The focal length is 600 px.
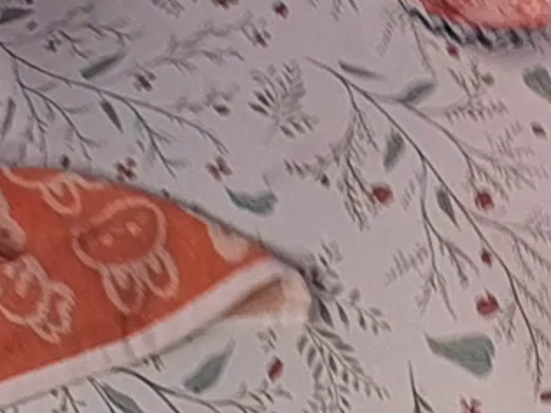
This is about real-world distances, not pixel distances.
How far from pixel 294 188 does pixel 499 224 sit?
0.107 meters

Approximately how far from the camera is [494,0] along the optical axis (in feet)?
1.097

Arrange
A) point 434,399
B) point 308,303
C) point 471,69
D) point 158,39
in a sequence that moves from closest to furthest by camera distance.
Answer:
point 434,399
point 308,303
point 471,69
point 158,39

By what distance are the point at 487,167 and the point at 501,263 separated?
2.10 inches

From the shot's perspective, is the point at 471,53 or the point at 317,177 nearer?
the point at 317,177

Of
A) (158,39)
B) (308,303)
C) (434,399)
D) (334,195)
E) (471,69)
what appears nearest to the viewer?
(434,399)

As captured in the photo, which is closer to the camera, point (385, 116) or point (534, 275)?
point (534, 275)

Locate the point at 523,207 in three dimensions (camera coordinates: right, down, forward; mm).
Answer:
(127, -1, 287)

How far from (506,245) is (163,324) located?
0.568 feet

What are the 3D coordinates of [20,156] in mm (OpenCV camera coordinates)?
(-158, -33, 348)

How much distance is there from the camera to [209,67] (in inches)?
13.91

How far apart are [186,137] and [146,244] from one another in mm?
74

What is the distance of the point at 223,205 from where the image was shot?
12.27 inches

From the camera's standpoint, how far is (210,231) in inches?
11.63

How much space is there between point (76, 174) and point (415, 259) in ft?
0.611

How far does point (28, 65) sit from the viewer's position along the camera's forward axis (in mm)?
381

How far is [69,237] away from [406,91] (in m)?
0.198

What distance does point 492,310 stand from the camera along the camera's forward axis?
0.879 ft

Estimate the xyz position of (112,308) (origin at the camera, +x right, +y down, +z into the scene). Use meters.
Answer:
(-0.078, 0.048, 0.275)

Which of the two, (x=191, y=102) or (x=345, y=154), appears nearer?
(x=345, y=154)

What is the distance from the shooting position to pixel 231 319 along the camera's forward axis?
11.20 inches

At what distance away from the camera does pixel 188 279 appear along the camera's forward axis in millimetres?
287

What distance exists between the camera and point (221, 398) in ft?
0.881
